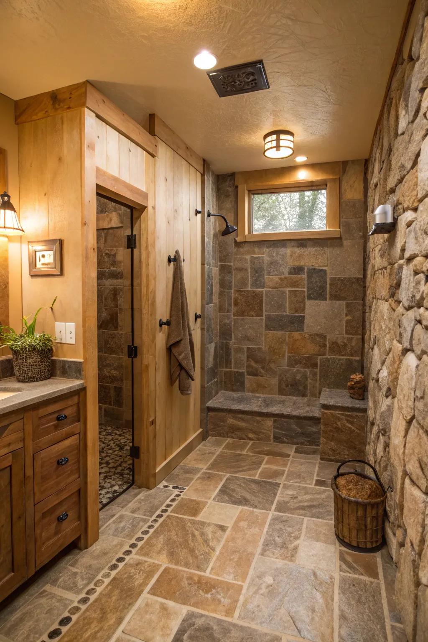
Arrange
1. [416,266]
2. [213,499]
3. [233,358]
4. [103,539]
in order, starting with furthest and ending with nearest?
[233,358], [213,499], [103,539], [416,266]

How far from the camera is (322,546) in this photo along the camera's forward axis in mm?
2207

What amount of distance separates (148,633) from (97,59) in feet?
8.73

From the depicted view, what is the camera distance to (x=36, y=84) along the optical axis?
217 cm

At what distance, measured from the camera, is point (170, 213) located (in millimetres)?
3035

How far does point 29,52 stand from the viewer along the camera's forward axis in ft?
6.28

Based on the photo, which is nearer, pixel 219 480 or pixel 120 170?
pixel 120 170

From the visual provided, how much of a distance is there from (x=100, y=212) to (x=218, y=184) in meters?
1.25

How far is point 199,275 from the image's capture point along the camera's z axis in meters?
3.70

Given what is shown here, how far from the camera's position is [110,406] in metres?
4.14

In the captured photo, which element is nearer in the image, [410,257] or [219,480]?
[410,257]

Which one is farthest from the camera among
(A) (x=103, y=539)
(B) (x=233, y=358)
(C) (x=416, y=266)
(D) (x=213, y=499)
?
(B) (x=233, y=358)

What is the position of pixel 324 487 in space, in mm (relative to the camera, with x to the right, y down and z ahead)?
(812, 1220, 2893)

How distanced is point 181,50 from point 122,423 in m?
3.31

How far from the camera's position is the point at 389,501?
84.7 inches

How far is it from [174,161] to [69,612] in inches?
114

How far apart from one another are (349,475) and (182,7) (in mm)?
2523

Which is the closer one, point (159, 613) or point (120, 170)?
point (159, 613)

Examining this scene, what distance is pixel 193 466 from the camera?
3.23 metres

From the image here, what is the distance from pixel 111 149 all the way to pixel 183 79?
22.5 inches

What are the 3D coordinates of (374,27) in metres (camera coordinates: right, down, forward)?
(0.75, -1.37, 1.84)

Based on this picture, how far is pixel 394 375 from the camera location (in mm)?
2031

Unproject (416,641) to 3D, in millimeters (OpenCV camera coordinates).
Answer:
(733, 1163, 1430)
